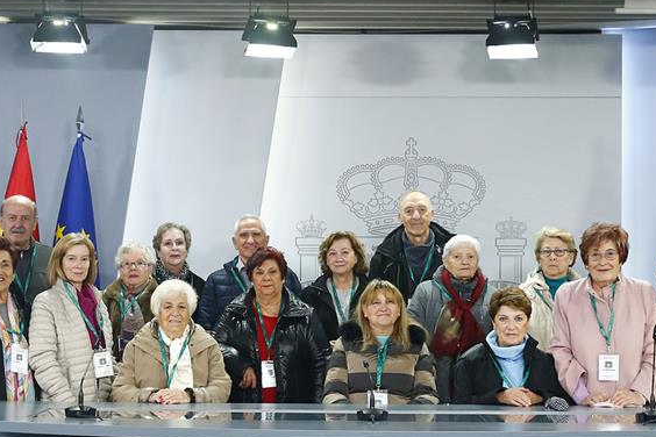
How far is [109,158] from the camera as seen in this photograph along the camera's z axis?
755 centimetres

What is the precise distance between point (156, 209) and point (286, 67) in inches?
52.8

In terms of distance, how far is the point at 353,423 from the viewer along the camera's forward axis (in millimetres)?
3662

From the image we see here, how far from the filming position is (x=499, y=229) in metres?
7.53

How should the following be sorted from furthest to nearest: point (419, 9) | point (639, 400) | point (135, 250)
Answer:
point (419, 9) → point (135, 250) → point (639, 400)

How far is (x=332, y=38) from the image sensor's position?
7.70 meters

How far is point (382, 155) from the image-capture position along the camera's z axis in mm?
7596

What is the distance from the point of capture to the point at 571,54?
7620 millimetres

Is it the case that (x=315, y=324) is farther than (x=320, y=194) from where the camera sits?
No

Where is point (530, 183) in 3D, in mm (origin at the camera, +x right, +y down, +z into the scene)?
(1398, -241, 7554)

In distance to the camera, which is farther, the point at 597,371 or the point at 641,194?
the point at 641,194

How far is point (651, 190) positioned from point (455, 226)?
1.38m

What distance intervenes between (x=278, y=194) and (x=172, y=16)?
4.55 feet

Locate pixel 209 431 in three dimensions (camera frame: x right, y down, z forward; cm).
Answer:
(-39, 70, 356)

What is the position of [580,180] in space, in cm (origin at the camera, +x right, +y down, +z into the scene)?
(174, -26, 753)

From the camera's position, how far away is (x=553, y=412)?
4.13m

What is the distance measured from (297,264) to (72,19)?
7.18ft

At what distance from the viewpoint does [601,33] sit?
7.61 meters

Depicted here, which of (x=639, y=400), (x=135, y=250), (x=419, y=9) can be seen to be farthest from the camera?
(x=419, y=9)

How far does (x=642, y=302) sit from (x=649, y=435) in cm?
114

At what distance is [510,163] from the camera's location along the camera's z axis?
7577 millimetres

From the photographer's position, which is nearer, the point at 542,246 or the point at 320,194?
the point at 542,246

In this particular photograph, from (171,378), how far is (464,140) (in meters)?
3.64
